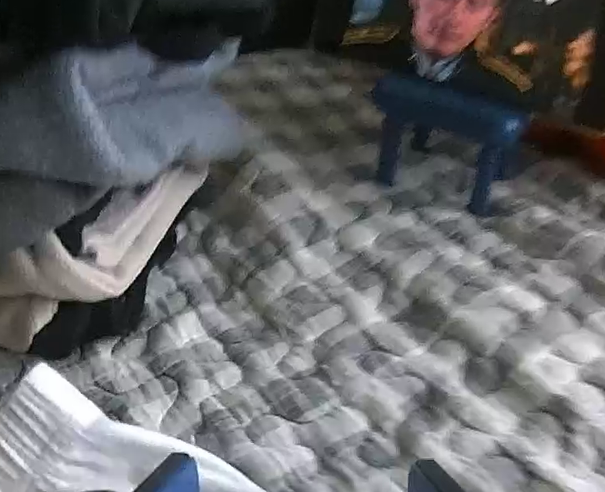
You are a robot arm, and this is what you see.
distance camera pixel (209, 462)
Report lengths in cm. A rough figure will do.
18 cm
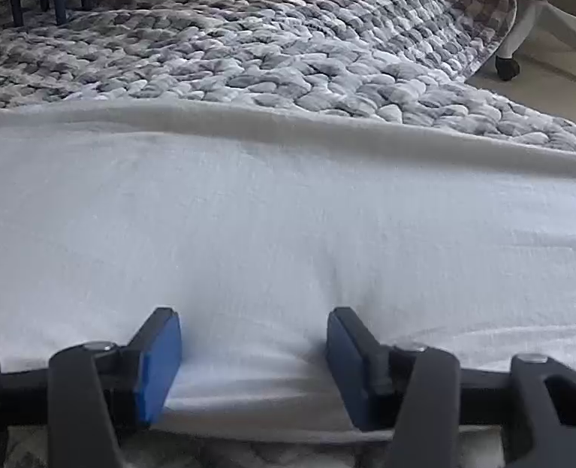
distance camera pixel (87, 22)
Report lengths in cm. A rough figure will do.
44 cm
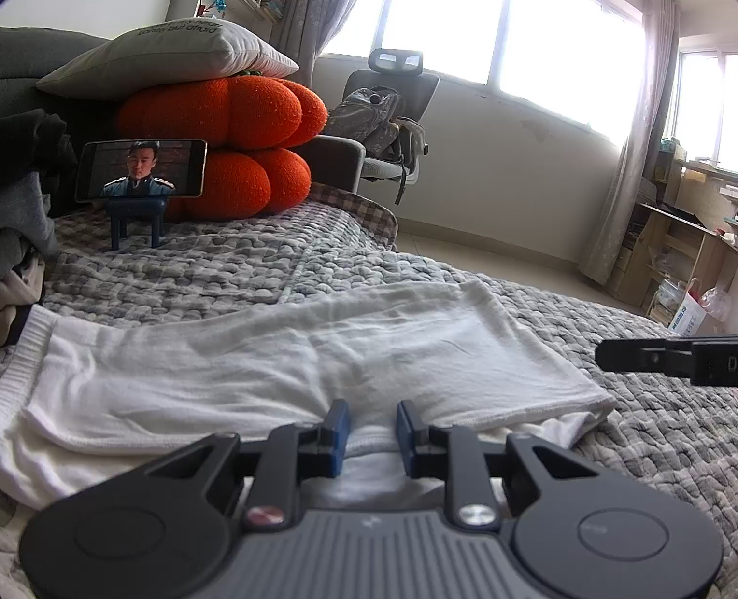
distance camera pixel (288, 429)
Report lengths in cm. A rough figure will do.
10 cm
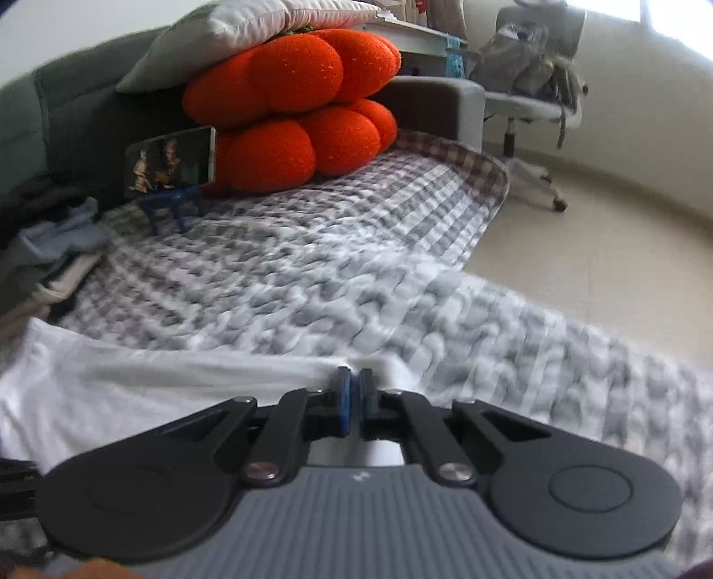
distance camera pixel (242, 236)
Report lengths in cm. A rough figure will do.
33 cm
